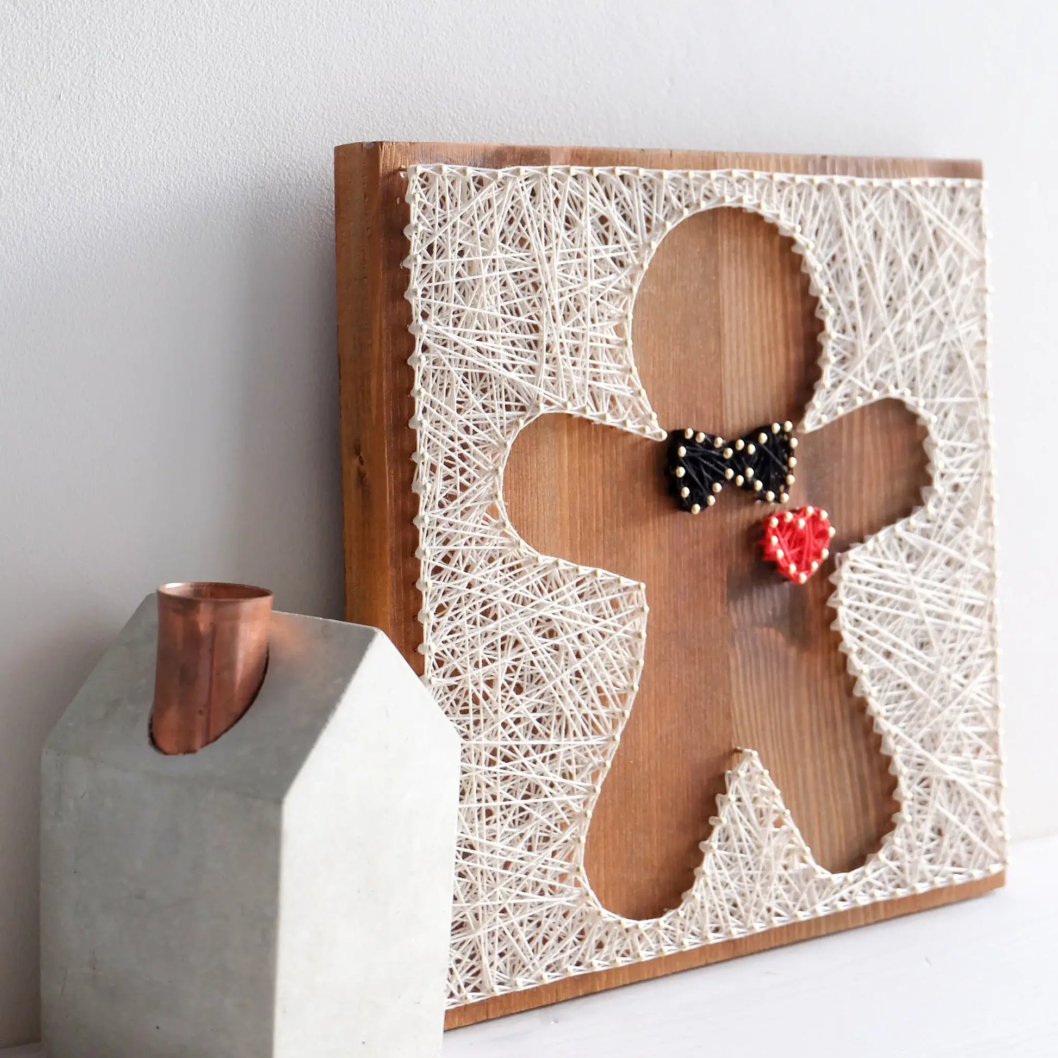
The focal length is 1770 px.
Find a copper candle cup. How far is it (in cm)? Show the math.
Location: (207, 660)
Edge pixels: (180, 751), (231, 584)
Apparent size = √((231 − 180)² + (751 − 584)²) = 175 px
True size ≈ 4.4 cm
Distance = focal length × true size ÷ apparent size = 1770 × 4.4 ÷ 175 = 44.5 cm
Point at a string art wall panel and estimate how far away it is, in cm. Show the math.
Location: (679, 537)
Edge pixels: (616, 156), (743, 950)
Apparent size = √((743 − 616)² + (950 − 156)²) = 804 px
True size ≈ 24.2 cm
Distance = focal length × true size ÷ apparent size = 1770 × 24.2 ÷ 804 = 53.3 cm
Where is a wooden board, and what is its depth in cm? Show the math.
Location: (634, 530)
Edge pixels: (513, 149), (805, 937)
Apparent size = √((805 − 513)² + (937 − 149)²) = 840 px
True size ≈ 25.5 cm
Distance = focal length × true size ÷ apparent size = 1770 × 25.5 ÷ 840 = 53.7 cm
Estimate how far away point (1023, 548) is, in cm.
62.2
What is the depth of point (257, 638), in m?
0.456
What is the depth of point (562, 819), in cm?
51.3
